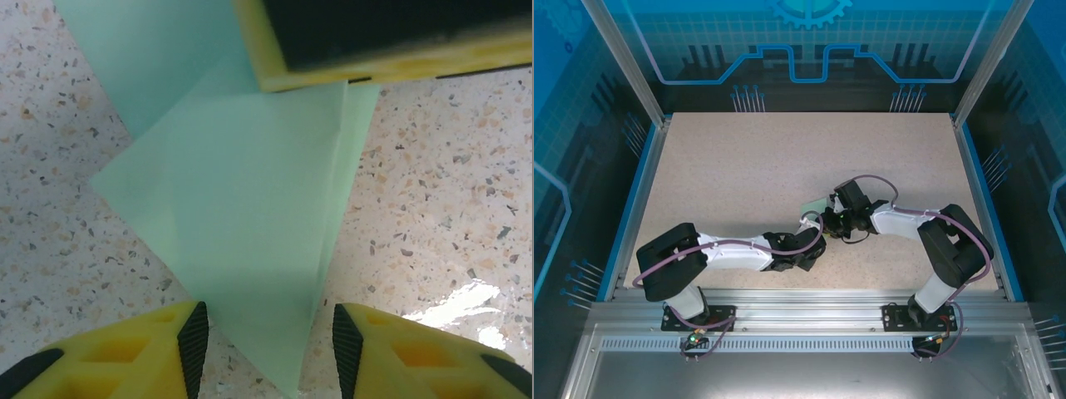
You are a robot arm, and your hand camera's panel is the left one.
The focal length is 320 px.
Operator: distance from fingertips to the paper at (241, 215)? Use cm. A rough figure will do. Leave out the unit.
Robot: 4
